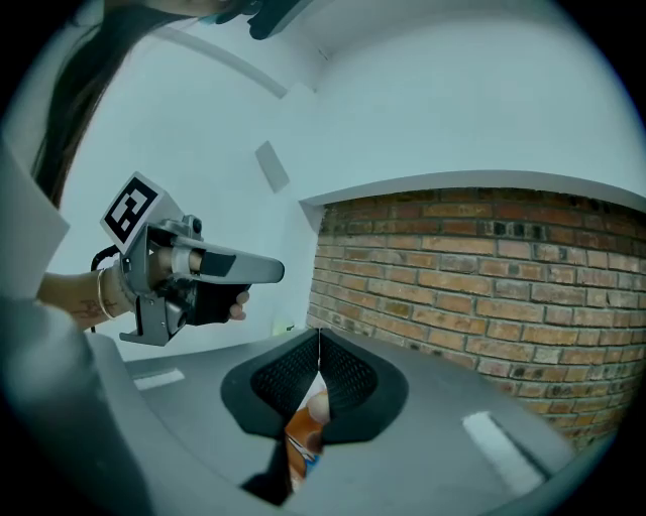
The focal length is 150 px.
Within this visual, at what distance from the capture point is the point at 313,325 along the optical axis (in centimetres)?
71.3

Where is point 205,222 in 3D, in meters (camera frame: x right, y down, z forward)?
(-0.501, -0.142, 0.551)

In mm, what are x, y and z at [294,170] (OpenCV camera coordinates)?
(-133, -399, 657)

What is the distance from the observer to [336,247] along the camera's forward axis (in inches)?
27.29

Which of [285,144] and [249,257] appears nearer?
[249,257]

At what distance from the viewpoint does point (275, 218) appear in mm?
700

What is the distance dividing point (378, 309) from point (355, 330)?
12.9 centimetres

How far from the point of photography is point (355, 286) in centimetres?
60.0

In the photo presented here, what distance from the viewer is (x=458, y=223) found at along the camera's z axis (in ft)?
1.255

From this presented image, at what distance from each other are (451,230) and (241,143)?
96.9 cm

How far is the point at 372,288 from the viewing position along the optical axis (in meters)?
0.550

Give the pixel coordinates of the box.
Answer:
[301, 438]

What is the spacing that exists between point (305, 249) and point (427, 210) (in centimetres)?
54.4

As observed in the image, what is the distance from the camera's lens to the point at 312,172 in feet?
2.134

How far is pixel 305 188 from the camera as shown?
2.184 ft

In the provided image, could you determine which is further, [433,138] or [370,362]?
[433,138]

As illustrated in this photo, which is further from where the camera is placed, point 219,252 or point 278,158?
point 278,158

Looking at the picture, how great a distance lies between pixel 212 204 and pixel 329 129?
652mm
